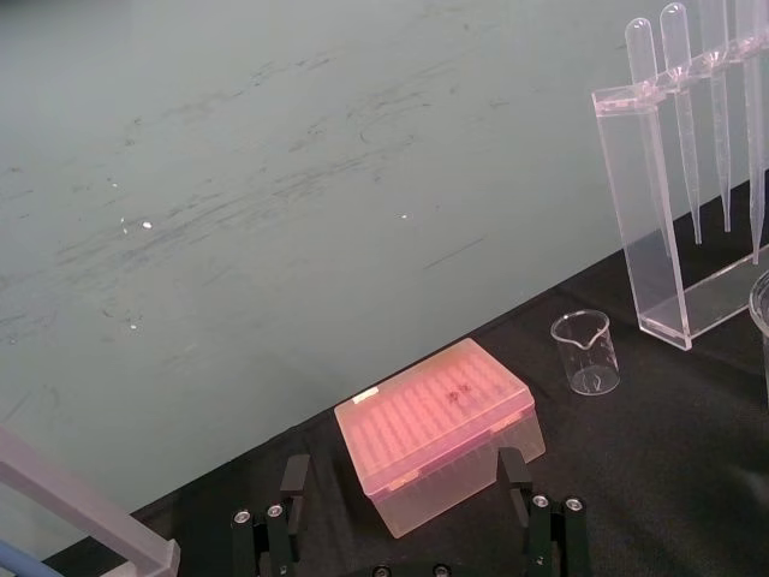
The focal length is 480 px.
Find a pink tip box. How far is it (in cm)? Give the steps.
Location: (435, 423)
Opposite edges: (358, 477), (528, 387)
Size in pixels = √((528 - 358)² + (477 - 387)²) = 192 px
Real size ≈ 11.6 cm
Distance = focal length × real size / size in pixels = 480 × 11.6 / 192 = 29.0 cm
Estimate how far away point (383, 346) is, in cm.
71.3
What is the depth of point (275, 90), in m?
0.568
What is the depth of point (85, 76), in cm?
50.9
